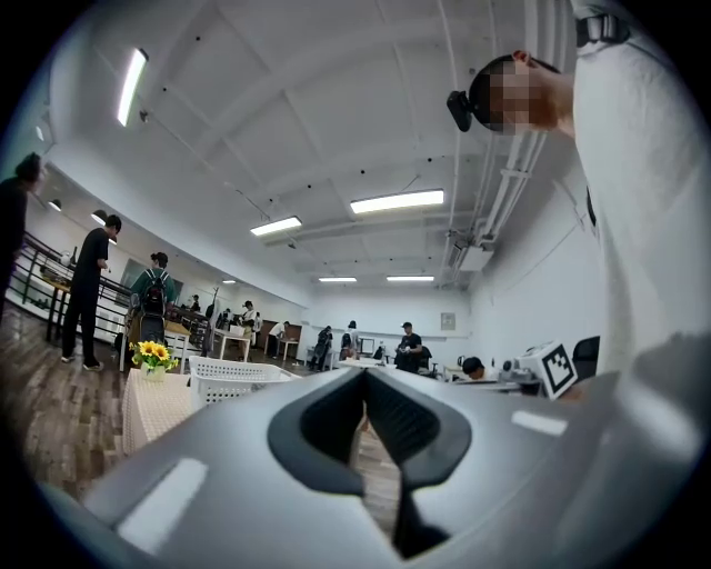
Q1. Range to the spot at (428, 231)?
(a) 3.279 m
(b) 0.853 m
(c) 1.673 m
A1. a

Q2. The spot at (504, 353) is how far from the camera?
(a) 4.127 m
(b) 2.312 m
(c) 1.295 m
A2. b

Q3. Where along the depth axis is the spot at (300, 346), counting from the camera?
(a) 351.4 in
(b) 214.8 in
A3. b

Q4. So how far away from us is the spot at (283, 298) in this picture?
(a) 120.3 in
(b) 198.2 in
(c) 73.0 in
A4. b

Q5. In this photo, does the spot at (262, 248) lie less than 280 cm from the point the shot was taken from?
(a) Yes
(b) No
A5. b

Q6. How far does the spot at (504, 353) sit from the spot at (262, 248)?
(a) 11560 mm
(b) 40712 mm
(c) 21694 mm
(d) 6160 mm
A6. d

